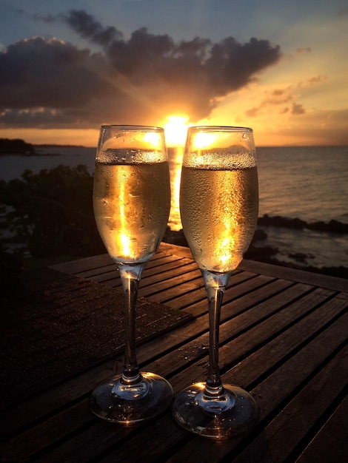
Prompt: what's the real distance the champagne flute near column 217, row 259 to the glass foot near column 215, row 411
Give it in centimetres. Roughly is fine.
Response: 11 cm

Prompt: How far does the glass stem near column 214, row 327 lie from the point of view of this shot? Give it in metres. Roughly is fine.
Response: 0.47 m from the camera.

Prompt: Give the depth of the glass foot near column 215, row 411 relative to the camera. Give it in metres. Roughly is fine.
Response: That's 0.47 m.

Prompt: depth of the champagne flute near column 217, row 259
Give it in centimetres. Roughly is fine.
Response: The camera is 46 cm from the champagne flute near column 217, row 259.

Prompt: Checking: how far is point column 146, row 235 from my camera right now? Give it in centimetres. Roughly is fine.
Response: About 47 cm.

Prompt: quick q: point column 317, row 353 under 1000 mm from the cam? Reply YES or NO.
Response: YES

